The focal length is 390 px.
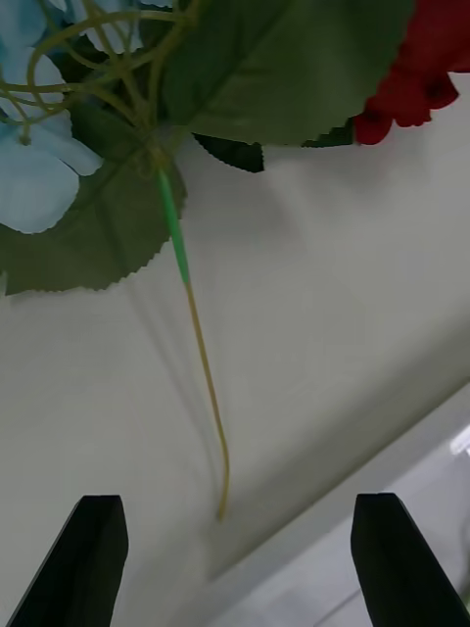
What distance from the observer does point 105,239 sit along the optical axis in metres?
0.20

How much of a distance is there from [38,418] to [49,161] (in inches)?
5.25

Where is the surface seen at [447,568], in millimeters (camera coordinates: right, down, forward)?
(140, 164, 245)

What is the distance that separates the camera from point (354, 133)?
0.20 metres

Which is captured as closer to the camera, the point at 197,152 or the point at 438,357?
the point at 197,152

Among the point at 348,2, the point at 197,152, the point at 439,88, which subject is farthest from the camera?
the point at 197,152

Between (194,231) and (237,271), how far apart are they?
0.03 m

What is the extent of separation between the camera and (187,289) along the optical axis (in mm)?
211

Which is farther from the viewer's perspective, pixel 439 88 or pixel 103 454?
pixel 103 454

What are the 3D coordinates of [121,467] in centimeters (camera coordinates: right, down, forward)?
(-6.1, 8.7, 21.7)

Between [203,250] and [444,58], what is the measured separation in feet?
0.45

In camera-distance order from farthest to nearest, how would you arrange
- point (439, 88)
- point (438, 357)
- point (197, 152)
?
point (438, 357), point (197, 152), point (439, 88)

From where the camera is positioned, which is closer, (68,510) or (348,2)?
(348,2)

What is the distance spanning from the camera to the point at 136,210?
0.639ft

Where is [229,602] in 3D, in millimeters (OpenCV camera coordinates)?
(0, 148, 196)

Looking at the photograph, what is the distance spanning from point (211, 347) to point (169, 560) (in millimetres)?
132

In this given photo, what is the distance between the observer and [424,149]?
0.717 ft

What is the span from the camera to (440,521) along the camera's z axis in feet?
0.79

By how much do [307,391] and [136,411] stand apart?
3.90 inches

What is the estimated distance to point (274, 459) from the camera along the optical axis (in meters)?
0.23

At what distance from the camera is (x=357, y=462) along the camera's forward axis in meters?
0.24

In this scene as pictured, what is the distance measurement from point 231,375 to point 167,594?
0.14 m

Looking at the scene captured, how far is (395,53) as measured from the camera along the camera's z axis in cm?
13.8
